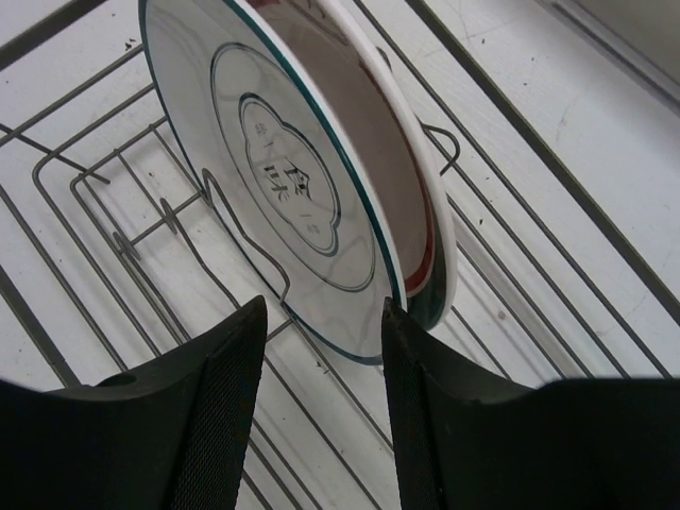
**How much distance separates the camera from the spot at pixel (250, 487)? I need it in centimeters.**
The camera is 29.5 centimeters from the spot at pixel (250, 487).

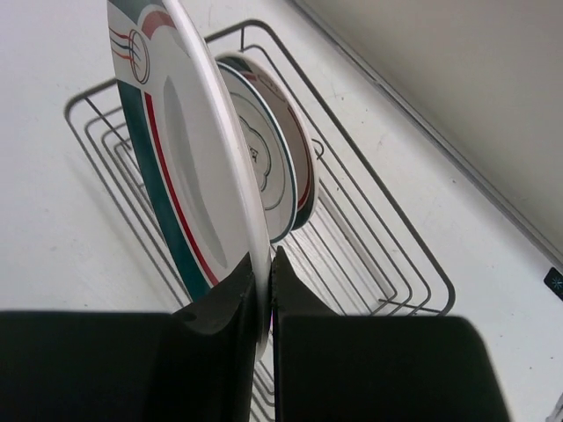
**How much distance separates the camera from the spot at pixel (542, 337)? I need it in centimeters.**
The camera is 51.8 centimeters from the spot at pixel (542, 337).

